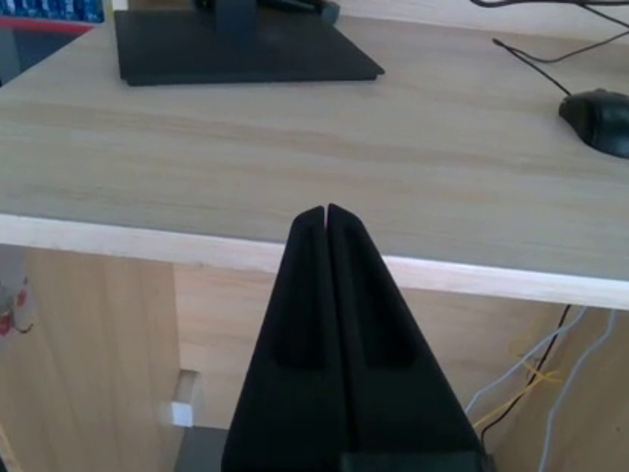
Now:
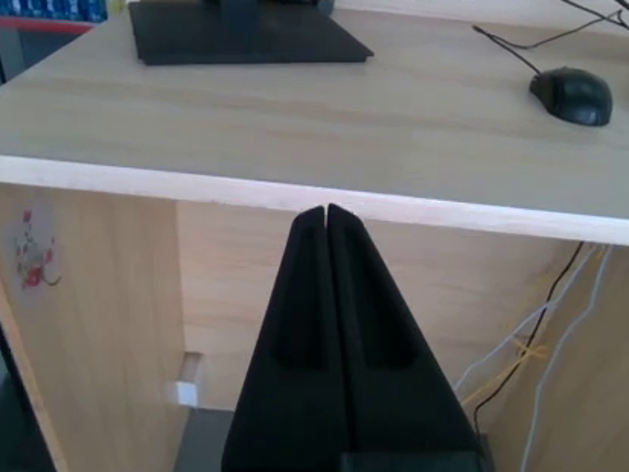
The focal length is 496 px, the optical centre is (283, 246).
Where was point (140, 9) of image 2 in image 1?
[126, 20]
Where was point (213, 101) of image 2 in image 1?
[204, 131]
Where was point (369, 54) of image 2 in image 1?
[379, 71]
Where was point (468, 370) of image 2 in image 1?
[477, 394]
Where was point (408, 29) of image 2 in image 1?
[422, 40]
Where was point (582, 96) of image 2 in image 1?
[622, 124]
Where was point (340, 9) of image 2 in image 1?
[345, 17]
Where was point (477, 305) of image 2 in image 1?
[487, 327]
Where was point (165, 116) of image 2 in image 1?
[146, 152]
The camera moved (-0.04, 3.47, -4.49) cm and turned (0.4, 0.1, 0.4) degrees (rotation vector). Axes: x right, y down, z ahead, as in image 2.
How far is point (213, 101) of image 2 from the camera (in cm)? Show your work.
Same point in image 1: (204, 131)
Lens distortion: small
Corrected for the turn = (204, 131) rotated by (-0.4, -0.1, -0.4) degrees = (202, 135)
Disparity in y = 135 - 101 = 34 px
Pixels from centre = 135 - 246 = -111 px
Depth = (focal length * move down - pixels from centre * move ahead) / disparity = (496 * 3.47 - (-111) * (-4.49)) / 34 = (1721.12 - 498.39) / 34 = 1222.73 / 34 = 36.0 cm
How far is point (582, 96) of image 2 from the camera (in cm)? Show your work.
Same point in image 1: (622, 124)
Lens distortion: too large to triangulate
Depth by eye: about 38.5 cm
